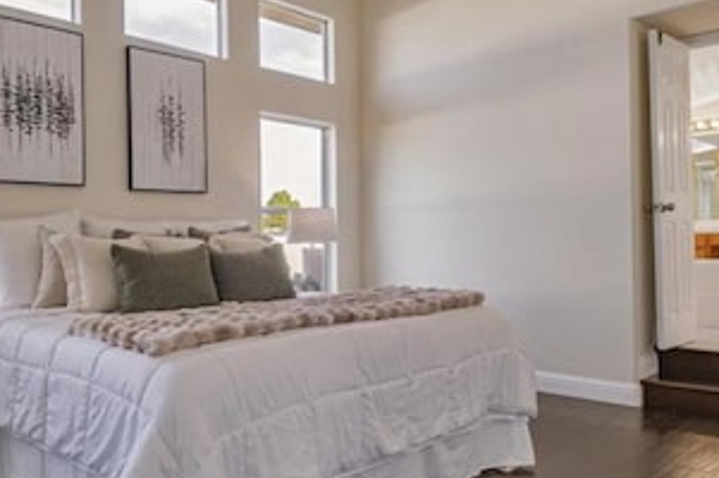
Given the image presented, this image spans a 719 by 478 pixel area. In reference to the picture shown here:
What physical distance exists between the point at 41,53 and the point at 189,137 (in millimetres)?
1107

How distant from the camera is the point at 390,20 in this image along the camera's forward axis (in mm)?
5695

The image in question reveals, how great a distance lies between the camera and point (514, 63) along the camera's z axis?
5.00 m

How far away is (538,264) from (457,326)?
215 cm

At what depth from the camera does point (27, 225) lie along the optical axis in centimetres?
315

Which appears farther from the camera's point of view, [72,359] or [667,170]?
[667,170]

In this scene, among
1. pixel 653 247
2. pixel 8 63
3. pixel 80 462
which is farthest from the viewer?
pixel 653 247

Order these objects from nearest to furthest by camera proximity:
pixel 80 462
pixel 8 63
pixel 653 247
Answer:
pixel 80 462, pixel 8 63, pixel 653 247

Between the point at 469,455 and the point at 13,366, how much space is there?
1925 mm

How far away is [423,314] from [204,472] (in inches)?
53.2

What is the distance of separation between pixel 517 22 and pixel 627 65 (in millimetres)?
825

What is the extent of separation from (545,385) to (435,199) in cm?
155

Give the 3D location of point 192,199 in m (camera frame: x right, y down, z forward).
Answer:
(-1.14, -0.27, 4.41)

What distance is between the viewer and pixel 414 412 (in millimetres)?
2622

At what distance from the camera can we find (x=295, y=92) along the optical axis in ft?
17.2

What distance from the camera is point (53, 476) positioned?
2.25 meters

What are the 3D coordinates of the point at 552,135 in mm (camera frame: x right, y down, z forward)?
(1247, -702, 4847)

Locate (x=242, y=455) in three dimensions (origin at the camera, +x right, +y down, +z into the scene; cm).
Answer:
(-34, 62, 191)

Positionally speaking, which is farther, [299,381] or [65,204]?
[65,204]

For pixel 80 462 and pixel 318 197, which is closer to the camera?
pixel 80 462

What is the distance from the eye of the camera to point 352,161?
5.78 m

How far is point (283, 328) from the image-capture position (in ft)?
7.58

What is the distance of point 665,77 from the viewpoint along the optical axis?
4688 millimetres
